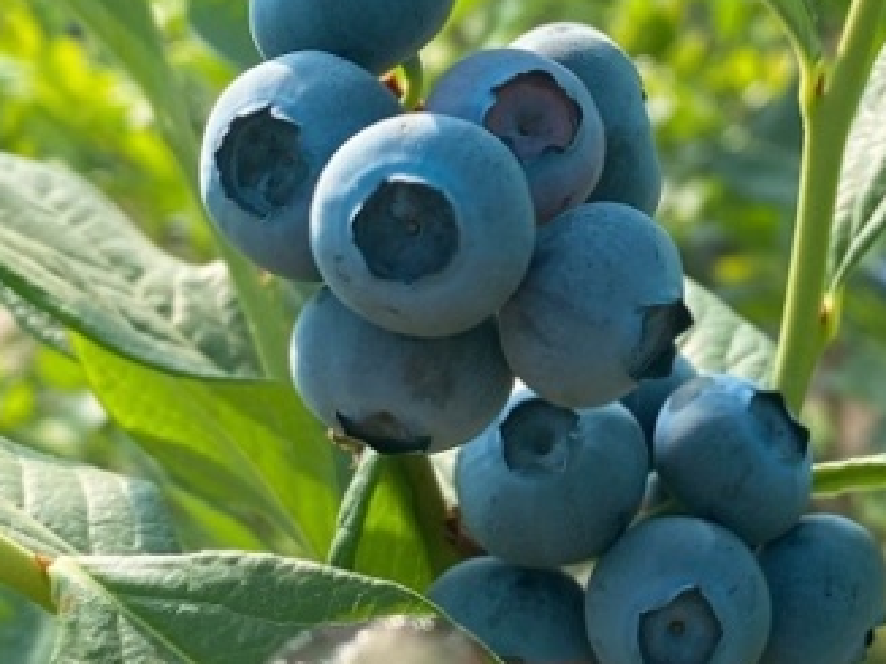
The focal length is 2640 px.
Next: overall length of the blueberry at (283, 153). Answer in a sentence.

The estimate for the length of the blueberry at (283, 153) is 1.6 cm.

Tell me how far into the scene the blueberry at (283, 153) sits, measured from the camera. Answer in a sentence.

The camera sees the blueberry at (283, 153) at a depth of 19.6 cm.

